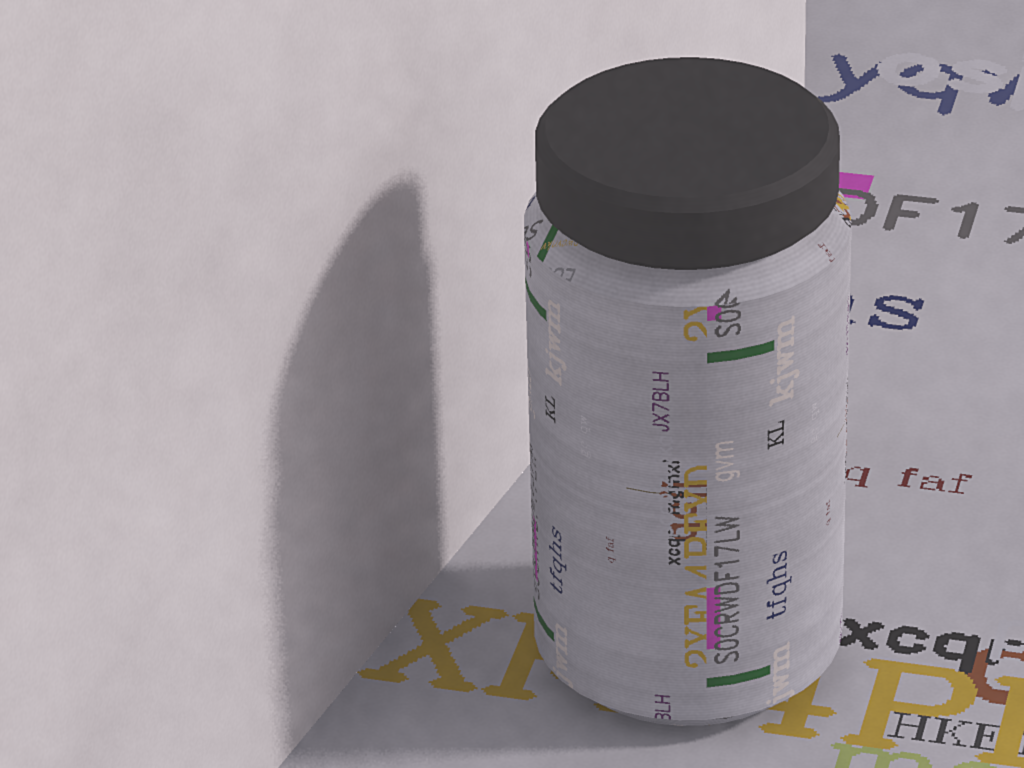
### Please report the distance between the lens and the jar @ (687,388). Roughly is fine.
About 758 millimetres.

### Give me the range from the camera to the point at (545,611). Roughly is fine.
About 808 millimetres.

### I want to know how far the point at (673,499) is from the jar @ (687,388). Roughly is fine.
About 25 millimetres.

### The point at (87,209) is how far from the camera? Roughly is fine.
About 681 millimetres.

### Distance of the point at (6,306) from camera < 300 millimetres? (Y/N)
N.

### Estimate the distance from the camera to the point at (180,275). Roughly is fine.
About 717 millimetres.

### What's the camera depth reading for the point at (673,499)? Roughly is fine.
About 771 millimetres.

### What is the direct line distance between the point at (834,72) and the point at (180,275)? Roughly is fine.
About 338 millimetres.

